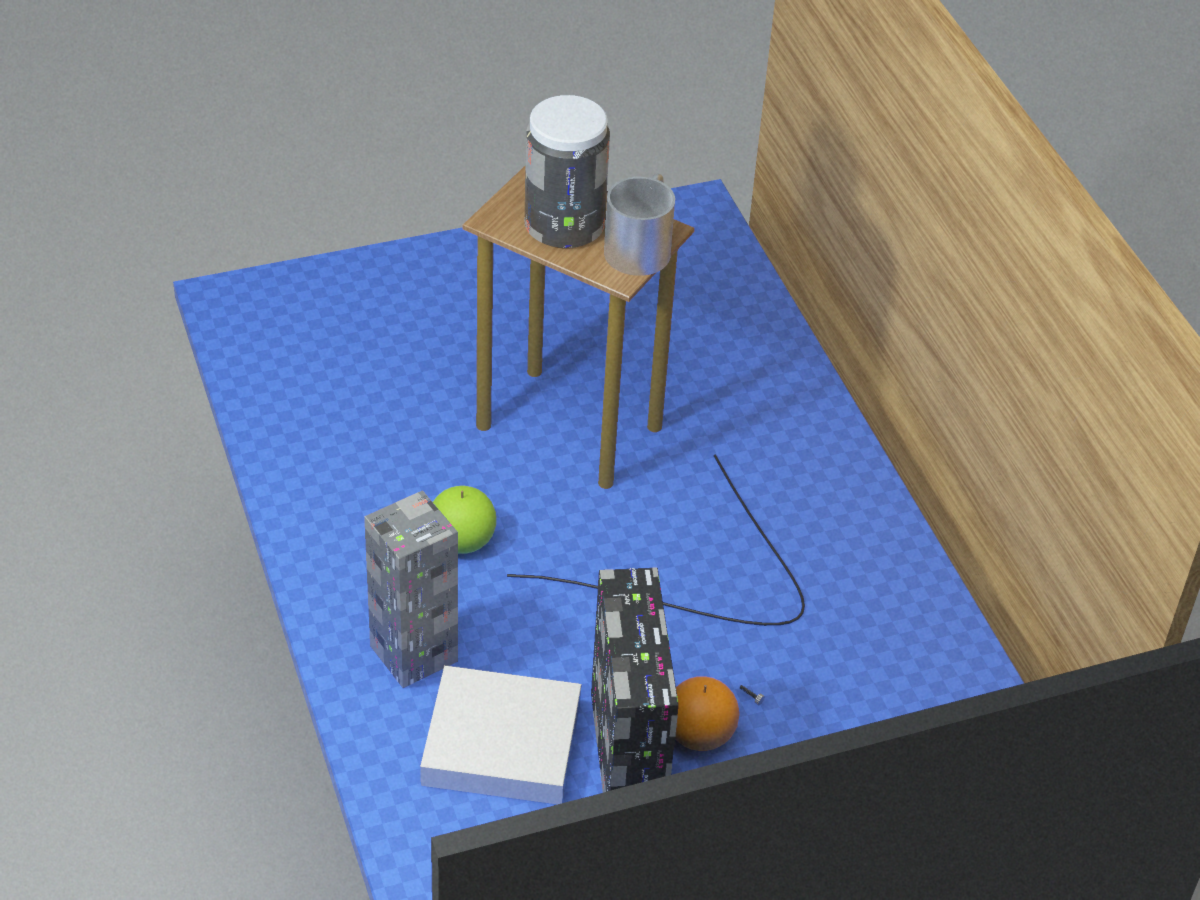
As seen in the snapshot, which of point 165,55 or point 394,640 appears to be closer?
point 394,640

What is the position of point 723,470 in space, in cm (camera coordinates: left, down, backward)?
(-14.5, 2.4, -267.0)

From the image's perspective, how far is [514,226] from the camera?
2489mm

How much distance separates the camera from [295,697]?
133.15 inches

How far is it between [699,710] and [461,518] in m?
0.366

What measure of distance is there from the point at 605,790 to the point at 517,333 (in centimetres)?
72.3

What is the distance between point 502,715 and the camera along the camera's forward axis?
236.3 cm

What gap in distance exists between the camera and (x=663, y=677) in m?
2.194

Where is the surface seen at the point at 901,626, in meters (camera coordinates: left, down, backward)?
(-0.334, 0.196, -2.517)

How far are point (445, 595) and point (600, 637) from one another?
17.8 cm

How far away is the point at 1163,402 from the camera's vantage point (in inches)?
85.34

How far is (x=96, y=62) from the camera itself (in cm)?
446.7

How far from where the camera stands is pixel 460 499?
252.6 centimetres

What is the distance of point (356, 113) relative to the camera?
4.388 m

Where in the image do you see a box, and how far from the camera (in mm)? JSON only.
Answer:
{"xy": [501, 735], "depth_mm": 2345}

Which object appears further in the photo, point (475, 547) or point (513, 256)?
point (513, 256)

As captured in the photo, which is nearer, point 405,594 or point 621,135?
point 405,594

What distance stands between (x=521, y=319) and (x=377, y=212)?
139.8cm
